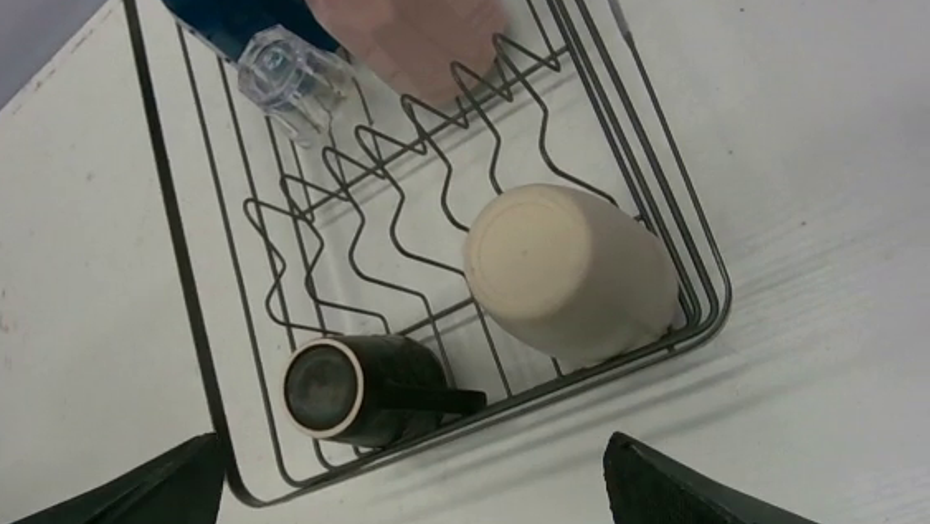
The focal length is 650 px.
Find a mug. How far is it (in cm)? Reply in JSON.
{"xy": [370, 392], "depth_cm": 31.0}
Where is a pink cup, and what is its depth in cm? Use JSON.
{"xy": [410, 4], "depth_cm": 31.7}
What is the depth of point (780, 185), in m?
0.320
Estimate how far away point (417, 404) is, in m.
0.326
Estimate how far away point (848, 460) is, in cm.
29.6
